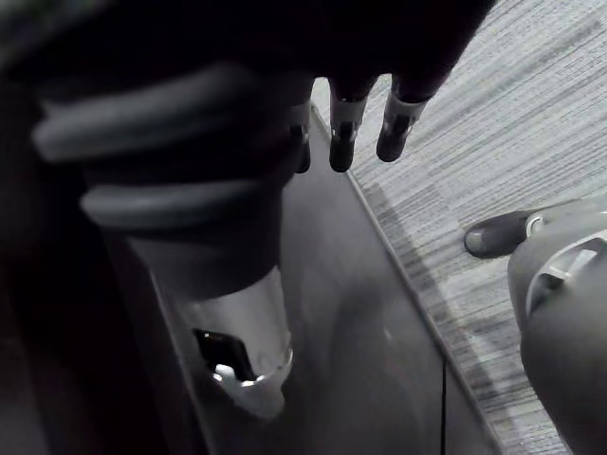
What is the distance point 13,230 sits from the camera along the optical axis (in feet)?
0.202

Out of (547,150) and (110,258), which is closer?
(110,258)

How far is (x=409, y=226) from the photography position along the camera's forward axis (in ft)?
2.013

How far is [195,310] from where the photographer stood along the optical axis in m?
0.067

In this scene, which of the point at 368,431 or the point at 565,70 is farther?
the point at 565,70

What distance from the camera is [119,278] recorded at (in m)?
0.074

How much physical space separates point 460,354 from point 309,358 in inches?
21.31

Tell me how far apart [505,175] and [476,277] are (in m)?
0.199

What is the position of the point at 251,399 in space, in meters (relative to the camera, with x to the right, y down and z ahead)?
(-0.014, 0.049, 0.087)

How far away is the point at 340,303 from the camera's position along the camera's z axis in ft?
0.642

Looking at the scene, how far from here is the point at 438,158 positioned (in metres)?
0.593

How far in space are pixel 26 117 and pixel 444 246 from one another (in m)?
0.630

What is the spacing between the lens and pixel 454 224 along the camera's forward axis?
0.573 metres

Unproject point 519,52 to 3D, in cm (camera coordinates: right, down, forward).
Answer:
(42.2, -35.3, 53.4)

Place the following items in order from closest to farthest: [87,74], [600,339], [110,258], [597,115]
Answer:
[87,74] < [110,258] < [600,339] < [597,115]

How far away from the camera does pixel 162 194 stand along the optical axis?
49 millimetres

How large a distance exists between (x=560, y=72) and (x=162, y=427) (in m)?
0.751

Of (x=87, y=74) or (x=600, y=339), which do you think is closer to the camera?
(x=87, y=74)

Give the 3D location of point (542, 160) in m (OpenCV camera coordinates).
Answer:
(0.443, -0.140, 0.511)

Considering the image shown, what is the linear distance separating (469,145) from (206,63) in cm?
65.6

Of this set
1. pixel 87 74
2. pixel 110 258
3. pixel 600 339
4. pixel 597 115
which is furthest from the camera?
pixel 597 115

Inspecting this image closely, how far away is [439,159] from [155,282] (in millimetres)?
638

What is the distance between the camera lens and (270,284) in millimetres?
72
